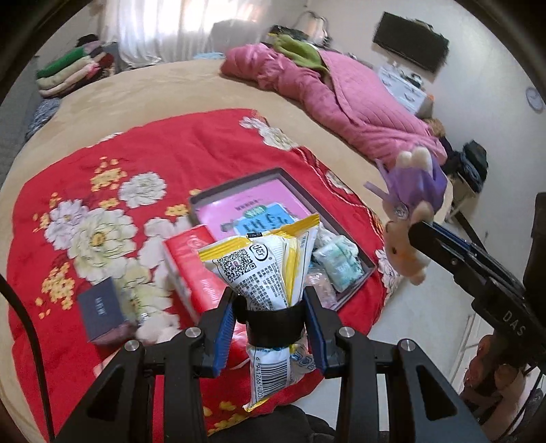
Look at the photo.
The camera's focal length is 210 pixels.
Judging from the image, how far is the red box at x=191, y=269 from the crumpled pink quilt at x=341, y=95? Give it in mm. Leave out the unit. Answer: 877
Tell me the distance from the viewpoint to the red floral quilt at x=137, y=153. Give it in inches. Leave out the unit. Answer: 16.9
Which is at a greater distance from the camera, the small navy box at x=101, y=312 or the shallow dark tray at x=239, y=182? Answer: shallow dark tray
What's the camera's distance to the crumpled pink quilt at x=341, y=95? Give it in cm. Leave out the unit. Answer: 69.3
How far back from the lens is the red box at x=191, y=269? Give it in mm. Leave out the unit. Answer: 233
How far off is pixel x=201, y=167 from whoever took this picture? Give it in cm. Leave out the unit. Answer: 45.0
